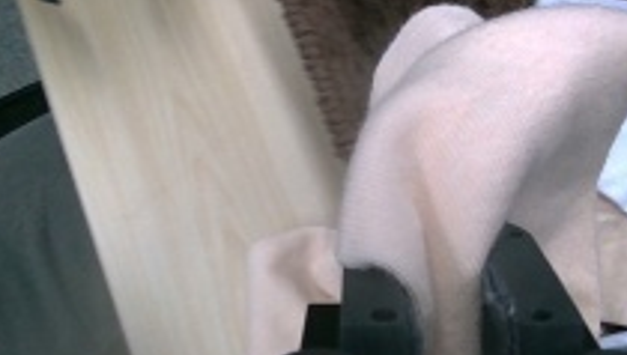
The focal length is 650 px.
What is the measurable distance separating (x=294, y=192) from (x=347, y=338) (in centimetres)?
25.5

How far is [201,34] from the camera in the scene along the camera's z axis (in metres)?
0.372

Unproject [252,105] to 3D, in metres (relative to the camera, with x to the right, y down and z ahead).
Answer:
(-0.031, -0.037, 0.353)

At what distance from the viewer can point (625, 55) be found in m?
0.102

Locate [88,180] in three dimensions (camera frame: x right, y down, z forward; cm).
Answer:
(-12.3, 0.2, 37.1)

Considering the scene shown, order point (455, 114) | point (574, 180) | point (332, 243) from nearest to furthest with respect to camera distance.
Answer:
point (455, 114) → point (574, 180) → point (332, 243)

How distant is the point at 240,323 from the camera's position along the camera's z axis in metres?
0.326

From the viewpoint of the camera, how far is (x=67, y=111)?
0.385m

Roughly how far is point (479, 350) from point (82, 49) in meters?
0.352

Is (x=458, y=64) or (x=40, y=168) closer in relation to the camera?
(x=458, y=64)

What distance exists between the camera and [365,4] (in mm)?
342

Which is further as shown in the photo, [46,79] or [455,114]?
[46,79]

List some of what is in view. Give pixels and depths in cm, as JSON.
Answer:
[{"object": "pale pink sock", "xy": [491, 123], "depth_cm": 9.6}]

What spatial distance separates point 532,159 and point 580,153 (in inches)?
0.86

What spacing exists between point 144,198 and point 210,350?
0.295 feet

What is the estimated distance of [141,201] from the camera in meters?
0.358

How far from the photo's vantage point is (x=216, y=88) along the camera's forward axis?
0.362 m

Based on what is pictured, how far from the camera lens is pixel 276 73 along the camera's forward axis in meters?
0.354
